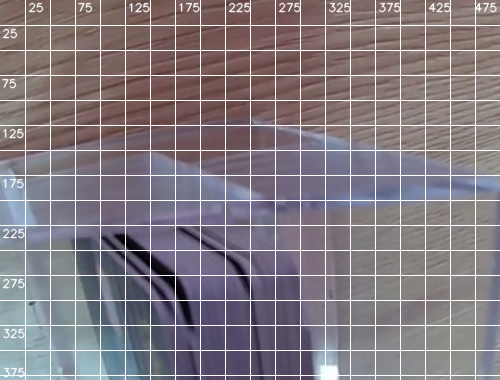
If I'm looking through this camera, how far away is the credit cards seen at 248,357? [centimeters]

about 6.2 cm

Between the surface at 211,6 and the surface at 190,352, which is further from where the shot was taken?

the surface at 211,6

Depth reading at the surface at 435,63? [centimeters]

about 12.5 cm

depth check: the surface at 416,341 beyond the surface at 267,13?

yes

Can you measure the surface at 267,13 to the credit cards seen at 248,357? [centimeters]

about 8.2 cm

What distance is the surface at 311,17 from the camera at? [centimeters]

about 11.7 cm

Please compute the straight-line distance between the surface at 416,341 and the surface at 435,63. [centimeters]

about 8.1 cm

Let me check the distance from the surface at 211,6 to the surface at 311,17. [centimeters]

about 2.4 cm

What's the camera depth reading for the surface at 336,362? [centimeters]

about 14.1 cm

